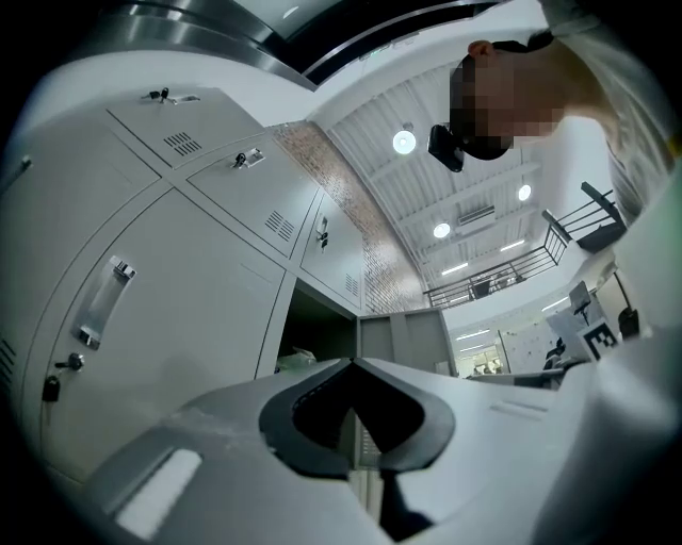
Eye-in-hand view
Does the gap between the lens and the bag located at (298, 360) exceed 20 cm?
yes
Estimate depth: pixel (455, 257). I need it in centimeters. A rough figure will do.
approx. 504 cm
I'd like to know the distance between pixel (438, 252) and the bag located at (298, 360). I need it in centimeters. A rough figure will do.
approx. 574 cm
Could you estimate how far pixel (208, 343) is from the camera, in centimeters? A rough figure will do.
approx. 16 cm
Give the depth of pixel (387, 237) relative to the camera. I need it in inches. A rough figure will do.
approx. 127 in
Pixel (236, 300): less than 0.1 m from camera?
no
